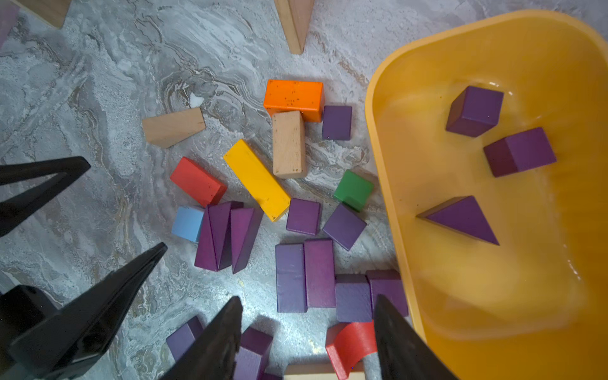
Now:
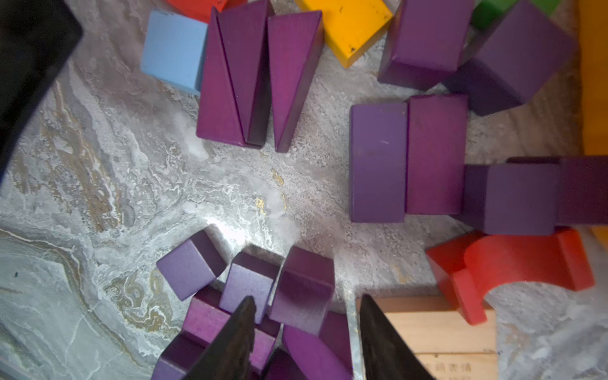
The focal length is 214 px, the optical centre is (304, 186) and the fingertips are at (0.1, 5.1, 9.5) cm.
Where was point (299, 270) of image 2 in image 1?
[248, 345]
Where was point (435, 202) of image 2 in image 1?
[321, 301]
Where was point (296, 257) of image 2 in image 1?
[248, 336]
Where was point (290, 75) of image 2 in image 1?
[240, 237]
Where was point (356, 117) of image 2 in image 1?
[277, 252]
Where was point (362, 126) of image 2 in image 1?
[280, 257]
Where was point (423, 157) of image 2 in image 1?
[313, 274]
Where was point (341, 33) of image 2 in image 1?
[268, 210]
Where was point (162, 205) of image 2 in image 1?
[174, 299]
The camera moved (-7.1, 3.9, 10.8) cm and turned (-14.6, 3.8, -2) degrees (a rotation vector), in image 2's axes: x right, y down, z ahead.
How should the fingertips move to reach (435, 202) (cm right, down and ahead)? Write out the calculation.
In image 1: (321, 301)
Lens distortion: small
With the camera's turn undone = (321, 301) rotated by (14.6, -3.8, 2) degrees = (303, 238)
Shift in x = 303 − 435 = -132 px
Pixels from centre = 303 − 304 = -1 px
Depth = (focal length × move right − pixels from centre × move ahead) ÷ shift = (214 × (-7.1) − (-1) × 10.8) ÷ (-132) = (-1519.4 − (-10.8)) ÷ (-132) = -1508.6 ÷ (-132) = 11.4 cm
Right of the camera = (x − centre x) × depth ÷ focal length = (435 − 304) × 11.4 ÷ 214 = 7.0 cm
Down from the camera = (y − centre y) × depth ÷ focal length = (202 − 186) × 11.4 ÷ 214 = 0.9 cm
From the fingertips = (right, down, depth) − fingertips = (7.0, 0.9, 11.4) − (0.1, 5.1, 9.5) = (6.9, -4.2, 1.9) cm
Between the fingers? no
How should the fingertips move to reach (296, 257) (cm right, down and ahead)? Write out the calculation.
In image 1: (248, 336)
Lens distortion: small
With the camera's turn undone = (248, 336) rotated by (14.6, -3.8, 2) degrees = (237, 266)
Shift in x = 237 − 296 = -59 px
Pixels from centre = 237 − 304 = -67 px
Depth = (focal length × move right − pixels from centre × move ahead) ÷ shift = (214 × (-7.1) − (-67) × 10.8) ÷ (-59) = (-1519.4 − (-723.6)) ÷ (-59) = -795.8 ÷ (-59) = 13.5 cm
Right of the camera ≈ -0.5 cm
Down from the camera ≈ 4.2 cm
From the fingertips = (right, down, depth) − fingertips = (-0.5, 4.2, 13.5) − (0.1, 5.1, 9.5) = (-0.6, -0.9, 4.0) cm
Between the fingers? no
